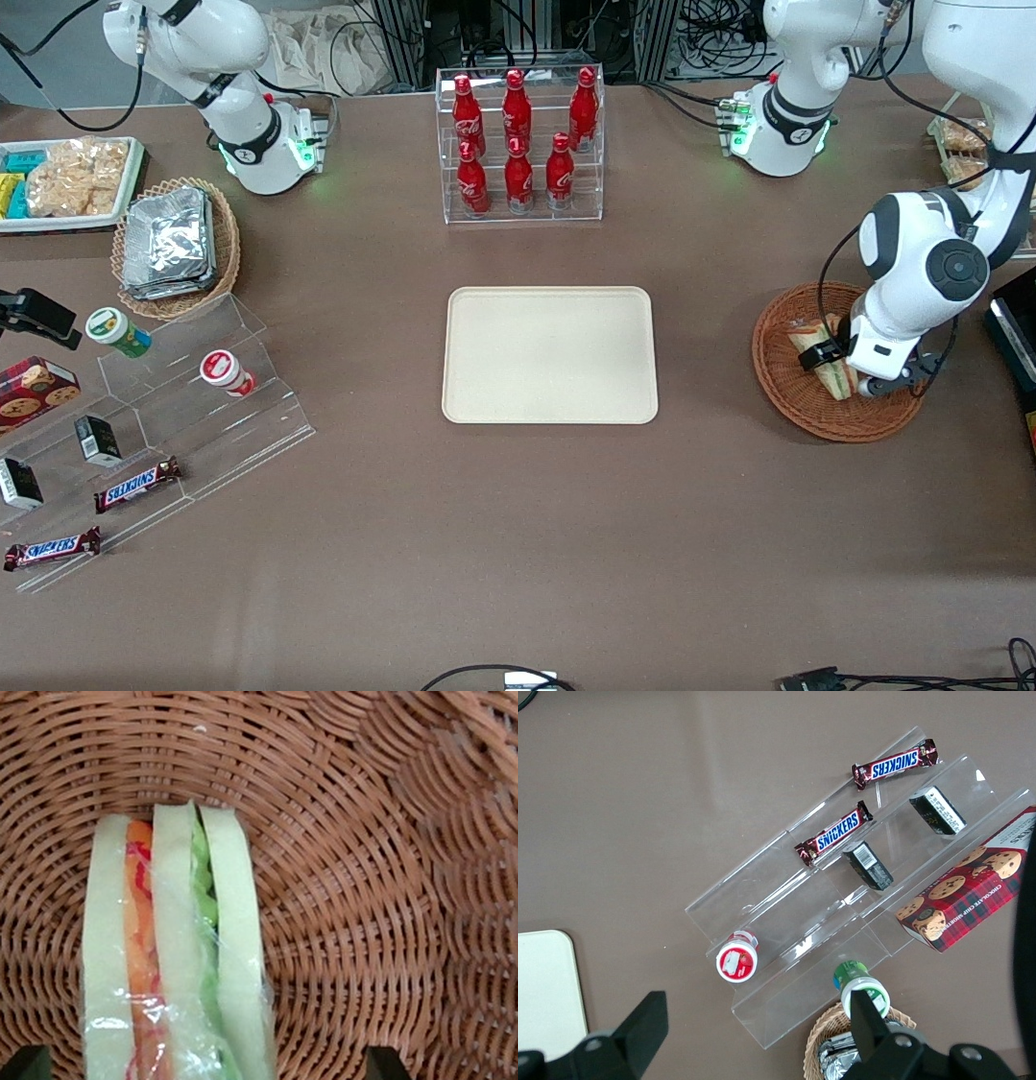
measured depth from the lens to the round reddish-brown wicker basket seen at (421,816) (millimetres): 184
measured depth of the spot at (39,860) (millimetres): 202
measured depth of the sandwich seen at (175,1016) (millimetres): 145
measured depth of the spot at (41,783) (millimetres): 194
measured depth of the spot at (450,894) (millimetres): 190
